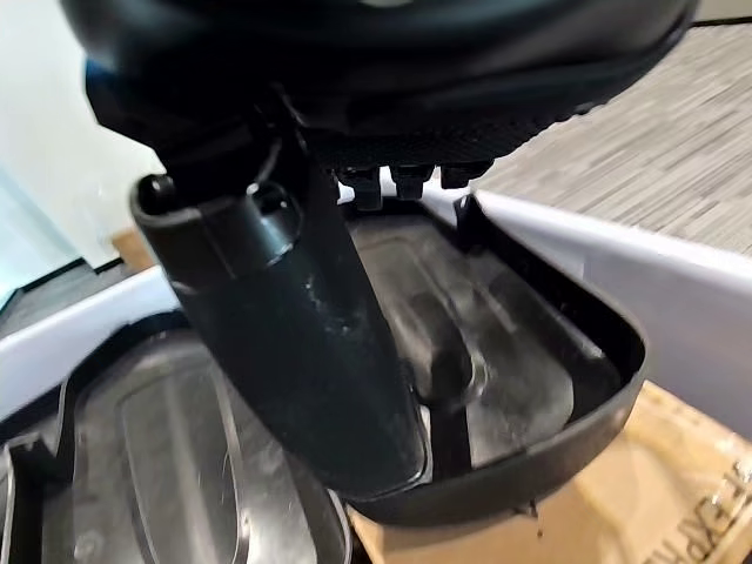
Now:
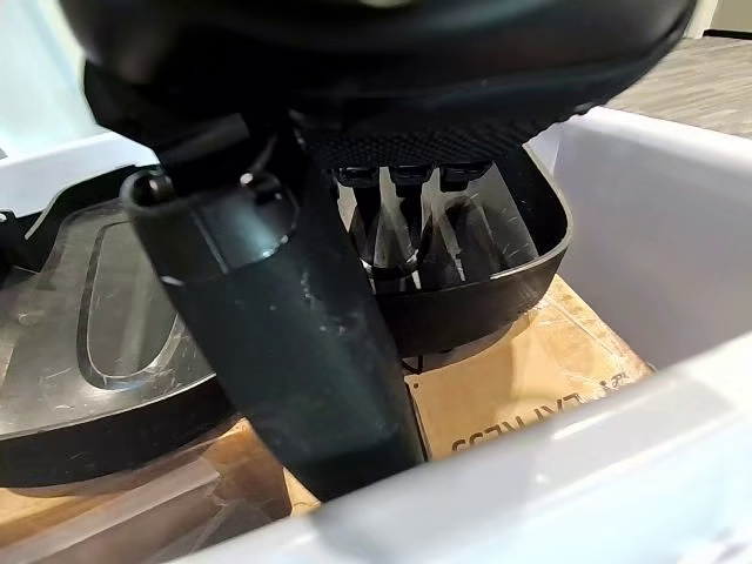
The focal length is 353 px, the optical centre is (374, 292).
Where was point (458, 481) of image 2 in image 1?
out of view
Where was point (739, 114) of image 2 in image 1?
[675, 107]
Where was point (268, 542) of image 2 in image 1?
out of view
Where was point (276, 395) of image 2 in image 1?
on the gripper
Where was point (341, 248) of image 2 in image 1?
on the gripper
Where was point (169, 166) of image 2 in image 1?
on the gripper
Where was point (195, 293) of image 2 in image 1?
on the gripper
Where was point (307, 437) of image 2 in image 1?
on the gripper
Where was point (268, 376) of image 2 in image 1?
on the gripper
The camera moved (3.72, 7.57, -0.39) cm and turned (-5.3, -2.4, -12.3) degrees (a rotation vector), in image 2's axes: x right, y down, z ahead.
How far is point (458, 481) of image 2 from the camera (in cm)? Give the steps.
Same point in image 1: out of view, so can't triangulate
Depth by eye ≈ 7.7 cm
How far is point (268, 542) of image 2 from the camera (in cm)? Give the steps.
Same point in image 1: out of view, so can't triangulate
Depth by eye ≈ 7.3 cm
